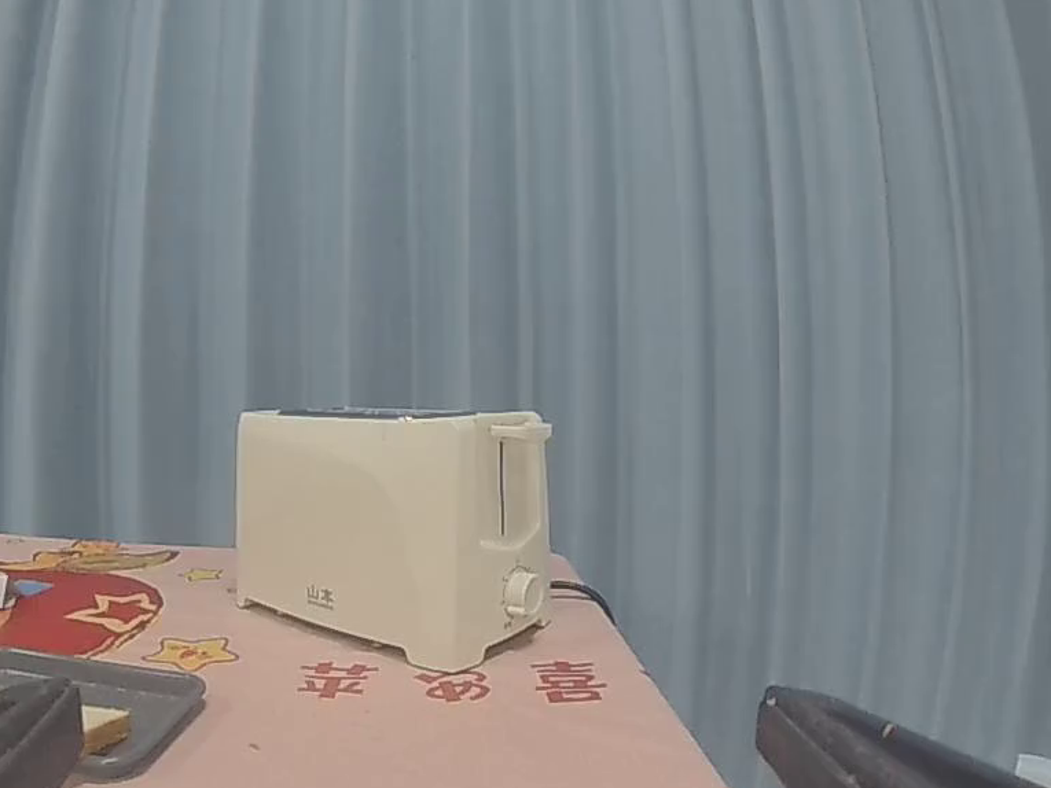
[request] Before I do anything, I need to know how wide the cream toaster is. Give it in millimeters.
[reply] 157 millimeters
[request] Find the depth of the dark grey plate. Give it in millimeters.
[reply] 363 millimeters
